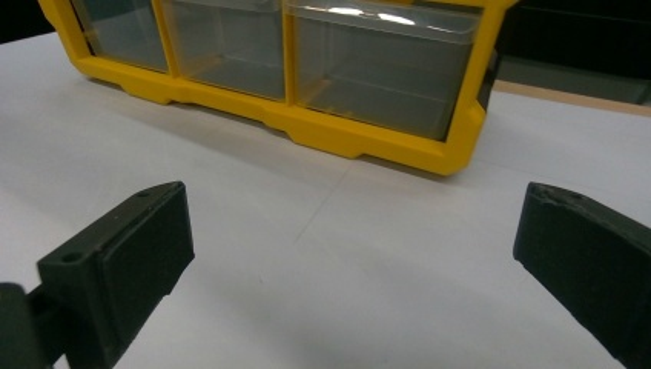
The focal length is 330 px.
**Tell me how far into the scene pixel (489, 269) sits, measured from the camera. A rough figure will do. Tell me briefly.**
The camera depth at pixel (489, 269) is 18 cm.

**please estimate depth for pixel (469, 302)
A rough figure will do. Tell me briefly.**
Pixel (469, 302) appears at a camera distance of 16 cm.

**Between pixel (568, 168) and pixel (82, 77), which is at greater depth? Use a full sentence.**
Ranking pixel (568, 168) and pixel (82, 77) by depth, the farther comes out as pixel (82, 77).

